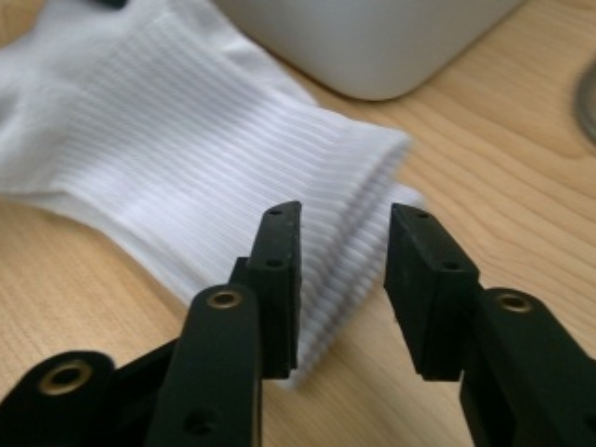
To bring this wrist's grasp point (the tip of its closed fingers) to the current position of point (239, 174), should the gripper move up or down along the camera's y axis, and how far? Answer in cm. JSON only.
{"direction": "up", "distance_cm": 2.3}

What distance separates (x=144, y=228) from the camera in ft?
0.42

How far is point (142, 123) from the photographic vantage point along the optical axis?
140 millimetres

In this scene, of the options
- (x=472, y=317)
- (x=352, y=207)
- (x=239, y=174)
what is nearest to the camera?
(x=472, y=317)

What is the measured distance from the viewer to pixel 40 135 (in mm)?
129

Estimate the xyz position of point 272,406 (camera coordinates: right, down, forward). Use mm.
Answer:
(-8, 57, 126)

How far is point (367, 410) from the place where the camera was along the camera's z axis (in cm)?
12.5

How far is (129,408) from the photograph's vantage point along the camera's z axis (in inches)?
2.37

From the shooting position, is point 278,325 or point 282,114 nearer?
point 278,325

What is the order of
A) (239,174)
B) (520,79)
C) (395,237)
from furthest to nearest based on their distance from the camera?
1. (520,79)
2. (239,174)
3. (395,237)

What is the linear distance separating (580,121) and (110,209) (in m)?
0.20

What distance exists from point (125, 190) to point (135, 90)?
1.42 inches

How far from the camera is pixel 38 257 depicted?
15.2 cm

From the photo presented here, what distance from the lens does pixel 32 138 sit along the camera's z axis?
12.8 cm

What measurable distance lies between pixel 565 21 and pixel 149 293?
24.4 cm

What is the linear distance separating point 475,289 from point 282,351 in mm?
37

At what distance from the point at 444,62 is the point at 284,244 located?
0.490ft

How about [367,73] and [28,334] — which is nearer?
[28,334]

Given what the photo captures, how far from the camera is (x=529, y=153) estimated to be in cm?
17.0

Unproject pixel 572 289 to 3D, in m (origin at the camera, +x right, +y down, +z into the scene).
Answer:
(0.099, 0.024, 0.142)

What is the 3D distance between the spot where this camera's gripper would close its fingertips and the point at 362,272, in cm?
1.1

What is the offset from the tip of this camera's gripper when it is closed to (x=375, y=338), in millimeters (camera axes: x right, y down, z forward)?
(13, 32, 23)

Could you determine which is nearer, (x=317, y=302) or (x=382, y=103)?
(x=317, y=302)

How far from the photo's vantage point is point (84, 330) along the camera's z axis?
13.8 cm

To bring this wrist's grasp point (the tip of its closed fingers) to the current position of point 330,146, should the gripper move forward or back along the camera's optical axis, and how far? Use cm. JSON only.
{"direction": "forward", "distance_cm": 2.0}

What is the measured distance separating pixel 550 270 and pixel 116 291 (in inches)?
6.19

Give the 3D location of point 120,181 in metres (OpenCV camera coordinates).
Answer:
(-0.059, -0.014, 0.137)
